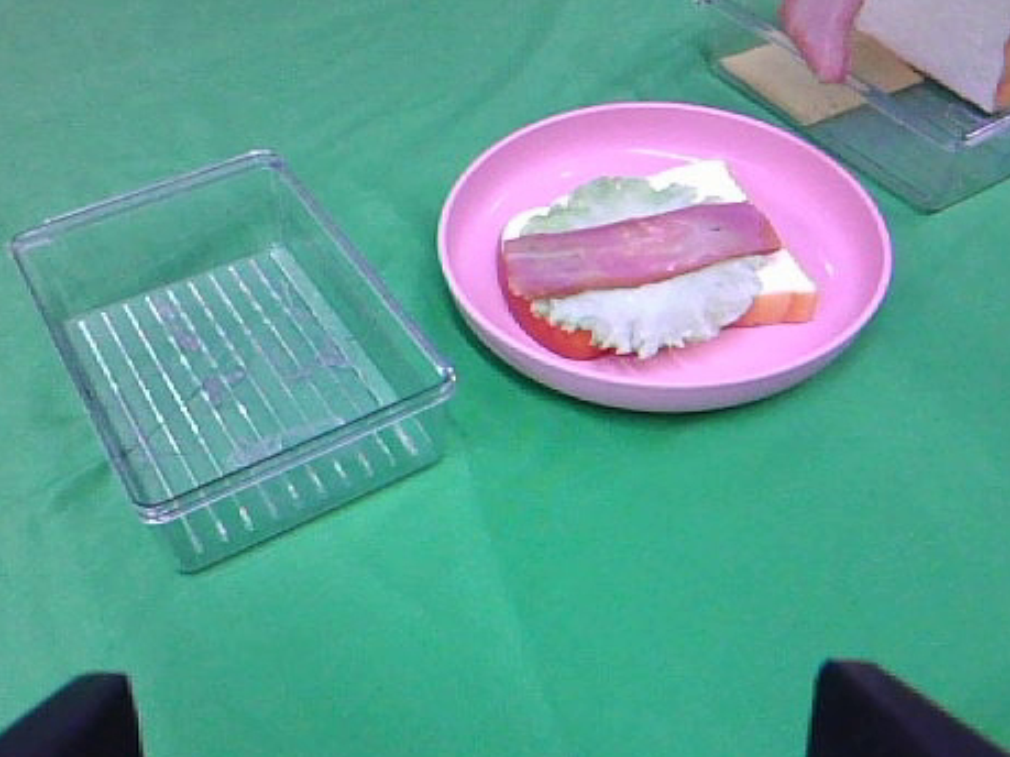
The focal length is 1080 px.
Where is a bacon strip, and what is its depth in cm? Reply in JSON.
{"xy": [672, 243], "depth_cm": 50.5}
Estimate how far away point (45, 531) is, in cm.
44.7
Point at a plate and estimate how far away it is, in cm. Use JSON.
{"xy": [828, 218], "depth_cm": 53.8}
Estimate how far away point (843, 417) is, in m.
0.476
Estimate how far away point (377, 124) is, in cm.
63.4
